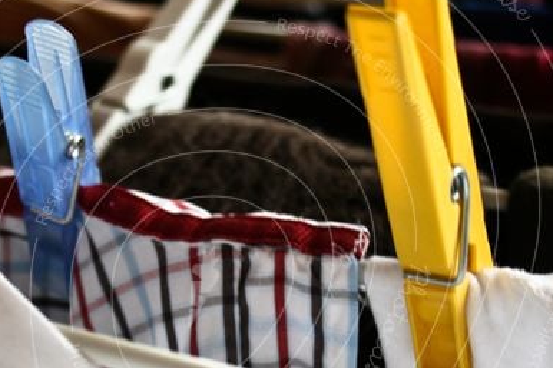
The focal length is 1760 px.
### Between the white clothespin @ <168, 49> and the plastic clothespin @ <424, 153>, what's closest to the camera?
Comparing the white clothespin @ <168, 49> with the plastic clothespin @ <424, 153>, the nearer to the camera is the plastic clothespin.

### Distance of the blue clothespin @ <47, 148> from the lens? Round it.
The blue clothespin @ <47, 148> lies at roughly 34 centimeters from the camera.

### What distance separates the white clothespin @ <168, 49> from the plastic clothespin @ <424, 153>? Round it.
The estimated distance from the plastic clothespin @ <424, 153> to the white clothespin @ <168, 49> is 16 centimeters.

